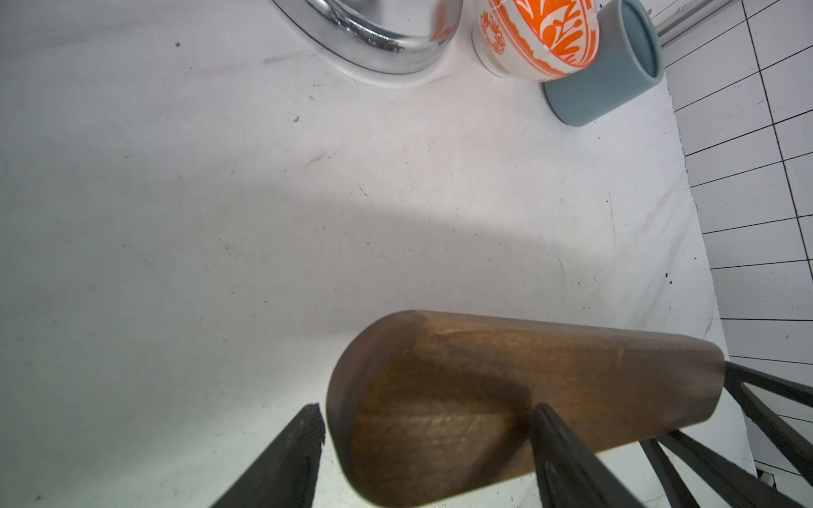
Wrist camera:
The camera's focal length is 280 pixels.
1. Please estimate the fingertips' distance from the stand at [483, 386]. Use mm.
Around 26mm to the stand.
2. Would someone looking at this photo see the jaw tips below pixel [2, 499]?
No.
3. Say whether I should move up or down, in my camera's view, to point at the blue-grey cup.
It's up.
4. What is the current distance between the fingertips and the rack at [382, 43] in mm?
About 184mm straight-line.
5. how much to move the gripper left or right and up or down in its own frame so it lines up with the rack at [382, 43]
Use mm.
It's 23mm left and 117mm up in the gripper's frame.
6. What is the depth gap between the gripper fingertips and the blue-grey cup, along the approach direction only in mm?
That'd be 204mm.
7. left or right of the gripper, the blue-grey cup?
Confirmed: right.
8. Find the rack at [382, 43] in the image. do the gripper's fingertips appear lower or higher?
The gripper's fingertips are lower in the image.
